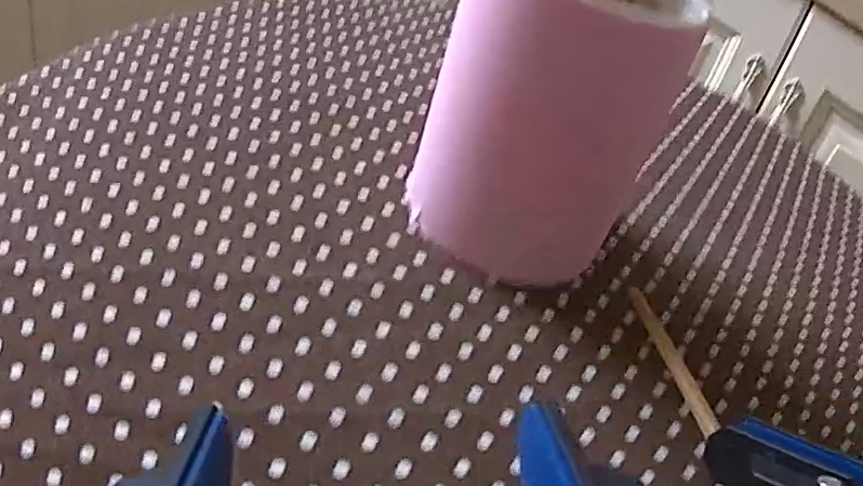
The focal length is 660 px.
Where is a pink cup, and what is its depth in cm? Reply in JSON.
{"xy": [556, 93], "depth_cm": 18.8}
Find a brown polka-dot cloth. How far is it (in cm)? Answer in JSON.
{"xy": [171, 221], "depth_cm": 23.0}
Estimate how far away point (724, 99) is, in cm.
40.5
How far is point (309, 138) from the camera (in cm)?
27.9
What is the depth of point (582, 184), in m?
0.210
